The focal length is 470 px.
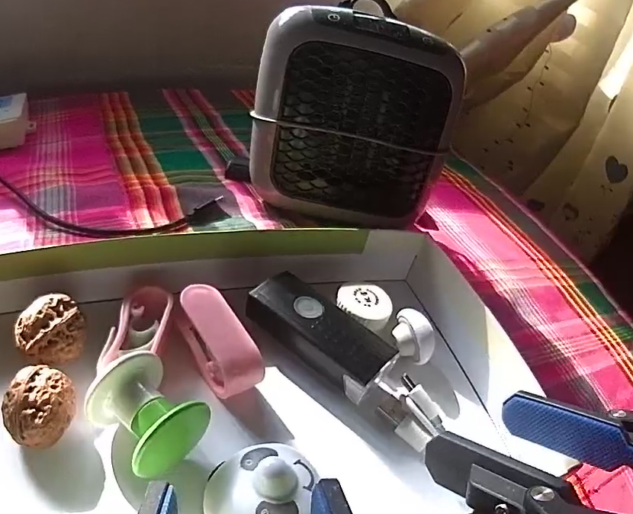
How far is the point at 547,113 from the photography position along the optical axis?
66.8cm

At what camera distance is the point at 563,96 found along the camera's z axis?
2.111 ft

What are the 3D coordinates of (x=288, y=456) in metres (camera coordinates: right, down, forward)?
(-0.008, 0.064, 0.141)

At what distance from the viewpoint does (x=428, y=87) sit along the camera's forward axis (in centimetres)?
25.1

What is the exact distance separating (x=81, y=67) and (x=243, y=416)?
18.12 inches

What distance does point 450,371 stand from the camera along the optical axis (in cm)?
22.3

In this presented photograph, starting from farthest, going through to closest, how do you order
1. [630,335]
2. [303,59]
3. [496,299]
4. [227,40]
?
1. [227,40]
2. [630,335]
3. [496,299]
4. [303,59]

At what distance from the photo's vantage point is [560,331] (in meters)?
0.286

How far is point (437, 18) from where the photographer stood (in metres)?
0.523

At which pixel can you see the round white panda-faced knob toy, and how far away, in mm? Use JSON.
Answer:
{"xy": [264, 511], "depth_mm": 123}

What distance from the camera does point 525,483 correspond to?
11.3 cm

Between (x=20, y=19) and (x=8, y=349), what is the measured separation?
0.419 metres

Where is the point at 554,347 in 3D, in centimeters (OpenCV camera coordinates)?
(15.3, 4.8, 26.9)

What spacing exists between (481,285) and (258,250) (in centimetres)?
15.6

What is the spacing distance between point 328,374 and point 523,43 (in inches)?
19.30

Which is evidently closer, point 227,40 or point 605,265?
point 227,40

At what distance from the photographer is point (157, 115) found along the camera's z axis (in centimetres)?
40.4

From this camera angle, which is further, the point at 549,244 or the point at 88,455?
the point at 549,244
